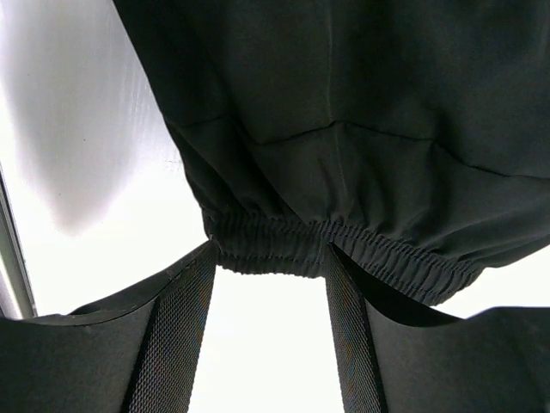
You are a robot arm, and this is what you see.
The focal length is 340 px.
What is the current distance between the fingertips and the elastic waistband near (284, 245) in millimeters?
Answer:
18
